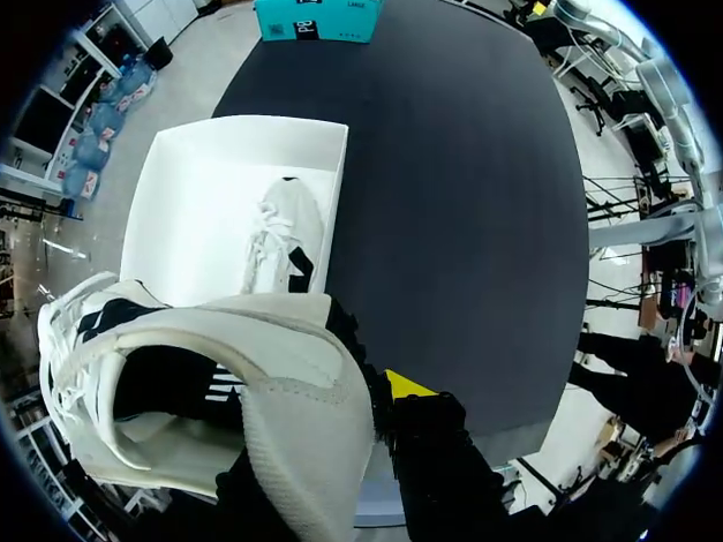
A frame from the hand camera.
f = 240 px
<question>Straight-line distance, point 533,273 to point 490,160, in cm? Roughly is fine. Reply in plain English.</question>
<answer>The straight-line distance between point 533,273 and point 490,160 is 26 centimeters.</answer>
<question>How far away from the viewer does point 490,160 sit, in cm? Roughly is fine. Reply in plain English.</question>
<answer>Point 490,160 sits 43 centimeters from the camera.</answer>
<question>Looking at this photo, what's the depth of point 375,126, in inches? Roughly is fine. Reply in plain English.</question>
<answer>Point 375,126 has a depth from the camera of 16 inches.</answer>
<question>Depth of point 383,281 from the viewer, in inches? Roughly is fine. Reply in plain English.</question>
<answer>In this image, the depth of point 383,281 is roughly 16 inches.</answer>
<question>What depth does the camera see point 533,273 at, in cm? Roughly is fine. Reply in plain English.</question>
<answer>The camera is separated from point 533,273 by 43 centimeters.</answer>
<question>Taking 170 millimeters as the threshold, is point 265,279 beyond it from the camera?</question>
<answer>Yes</answer>
